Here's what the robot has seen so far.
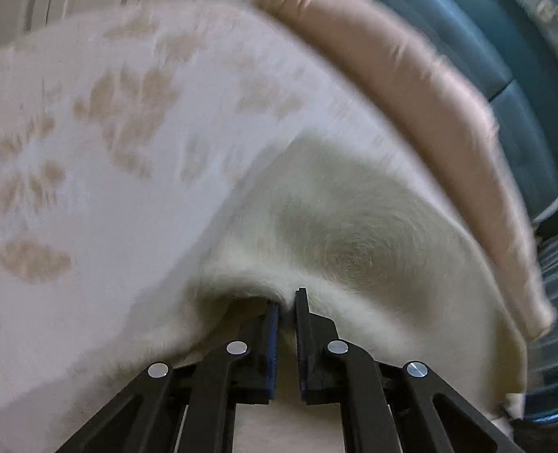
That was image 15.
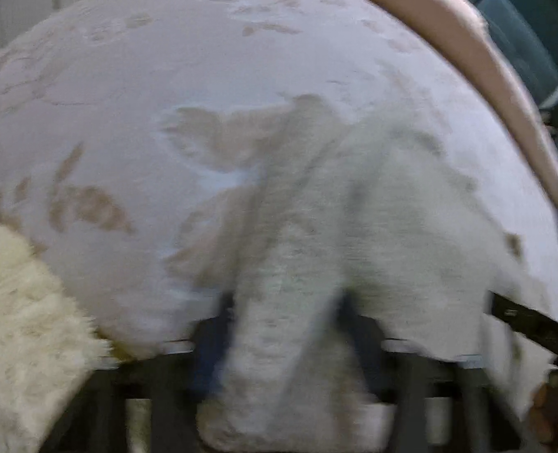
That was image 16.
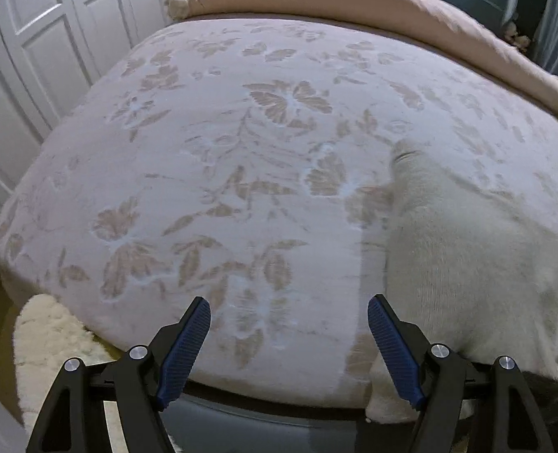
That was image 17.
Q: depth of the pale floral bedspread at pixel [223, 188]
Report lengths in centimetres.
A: 27.7
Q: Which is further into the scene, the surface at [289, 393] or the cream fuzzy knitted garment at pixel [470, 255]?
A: surface at [289, 393]
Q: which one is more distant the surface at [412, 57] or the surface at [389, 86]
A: surface at [412, 57]
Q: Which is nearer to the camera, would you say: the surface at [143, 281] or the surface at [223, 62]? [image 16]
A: surface at [143, 281]
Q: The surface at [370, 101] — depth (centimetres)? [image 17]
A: 36.7
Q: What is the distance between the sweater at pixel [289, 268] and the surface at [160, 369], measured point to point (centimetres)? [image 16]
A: 7.7
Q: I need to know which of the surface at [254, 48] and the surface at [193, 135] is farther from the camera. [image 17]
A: surface at [254, 48]
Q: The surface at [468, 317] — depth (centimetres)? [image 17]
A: 14.2
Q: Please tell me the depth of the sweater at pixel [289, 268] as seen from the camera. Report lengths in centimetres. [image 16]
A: 12.4
